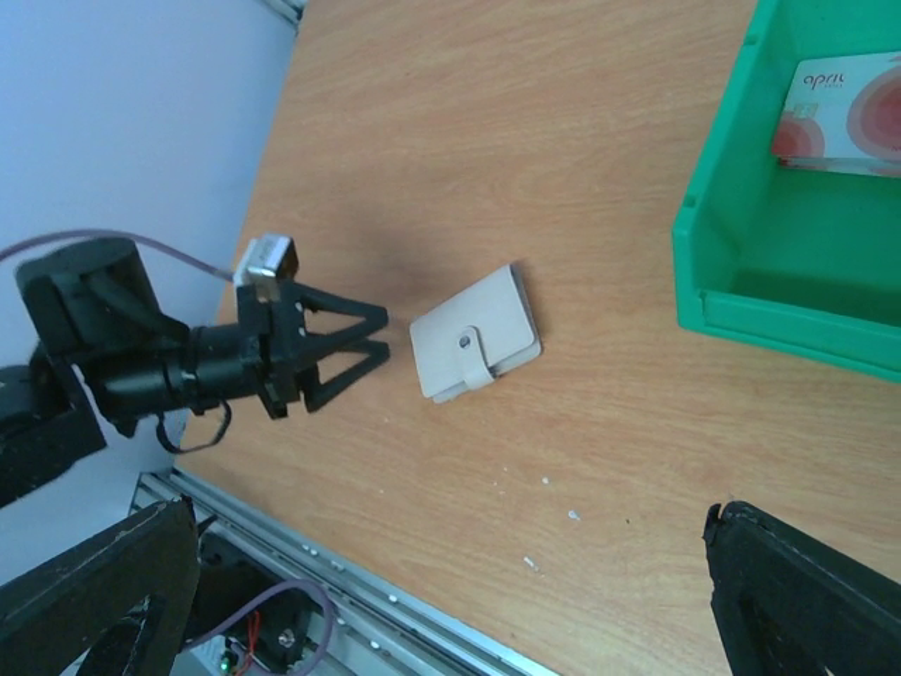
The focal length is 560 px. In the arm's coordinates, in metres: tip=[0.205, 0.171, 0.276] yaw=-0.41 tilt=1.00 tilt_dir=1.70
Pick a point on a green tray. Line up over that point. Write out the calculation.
Green tray: at (786, 254)
Spot straight below the gripper: (767, 535)
Error right in the picture ≈ 0.037 m
Error up in the picture ≈ 0.153 m
Picture right, in the arm's axes = (cos(yaw), sin(yaw)) = (cos(-0.41), sin(-0.41)) = (0.917, -0.399)
Picture up, in the arm's axes = (-sin(yaw), cos(yaw)) = (0.399, 0.917)
Move = error right × picture right + error up × picture up = 0.037 × (0.917, -0.399) + 0.153 × (0.399, 0.917) = (0.095, 0.126) m
New position = tip + move = (0.205, 0.171) + (0.095, 0.126) = (0.300, 0.297) m
Length of the move = √(0.095² + 0.126²) = 0.158 m
Lined up before moving (within 0.02 m)? 0.158 ≥ 0.02, so no
